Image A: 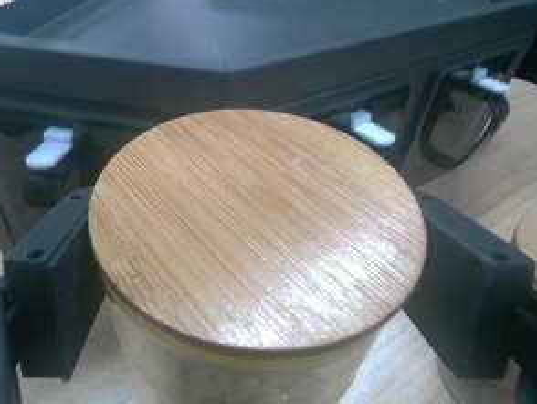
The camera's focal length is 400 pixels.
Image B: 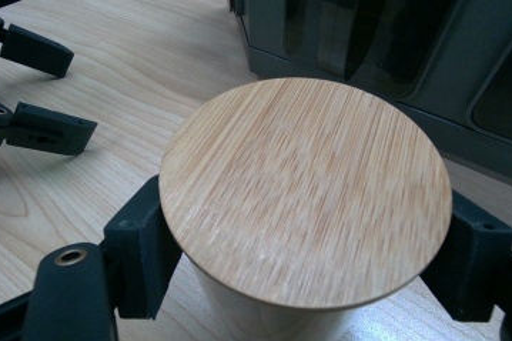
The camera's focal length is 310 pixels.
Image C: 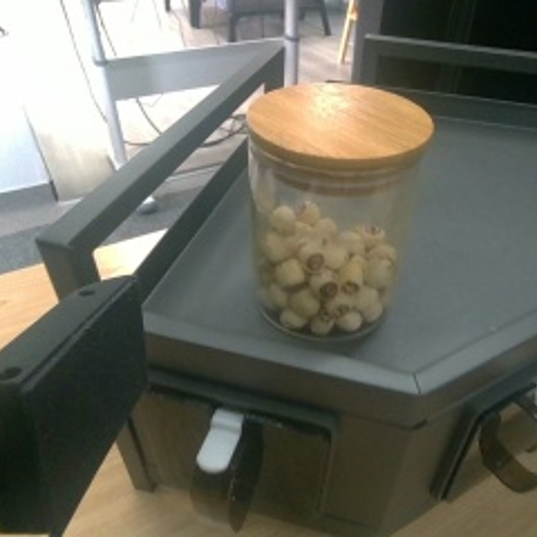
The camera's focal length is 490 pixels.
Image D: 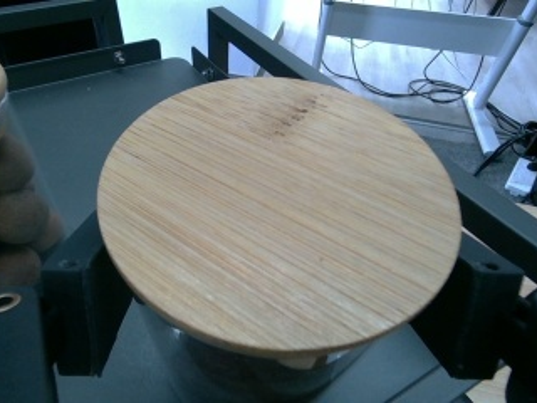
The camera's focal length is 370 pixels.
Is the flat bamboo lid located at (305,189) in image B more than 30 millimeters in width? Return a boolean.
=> true
